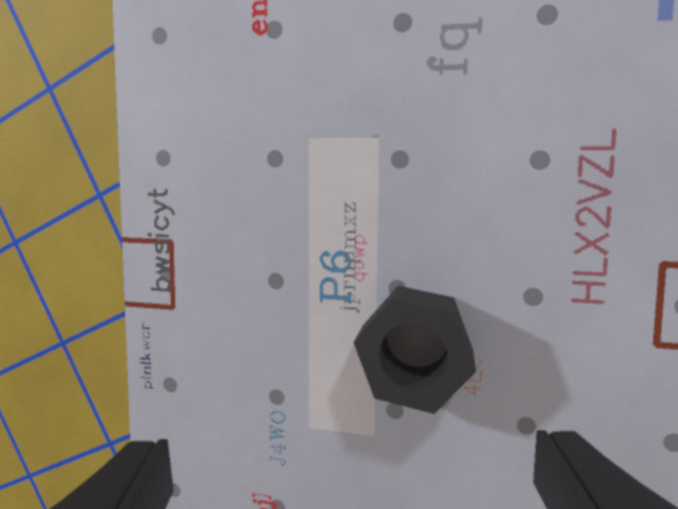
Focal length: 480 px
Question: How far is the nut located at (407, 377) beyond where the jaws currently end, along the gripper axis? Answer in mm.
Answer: Roughly 73 mm ahead of the tips.

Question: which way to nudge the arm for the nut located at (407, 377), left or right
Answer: right

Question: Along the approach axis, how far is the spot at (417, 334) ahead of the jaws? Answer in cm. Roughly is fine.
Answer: Around 9 cm to go.

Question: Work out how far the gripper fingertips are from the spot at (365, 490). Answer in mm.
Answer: The gap is 115 mm.

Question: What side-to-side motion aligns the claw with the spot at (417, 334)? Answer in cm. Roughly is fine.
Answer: Around 3 cm to the right.

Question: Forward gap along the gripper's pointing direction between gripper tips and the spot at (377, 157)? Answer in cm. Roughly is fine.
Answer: 10 cm ahead.

